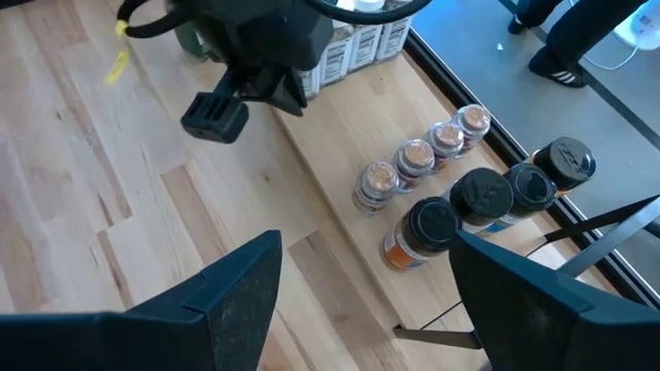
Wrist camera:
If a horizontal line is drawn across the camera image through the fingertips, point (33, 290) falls below it.
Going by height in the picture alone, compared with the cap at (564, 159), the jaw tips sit lower.
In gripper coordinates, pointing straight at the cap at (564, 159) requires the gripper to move down.
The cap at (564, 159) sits 26.5 cm from the gripper's fingertips.
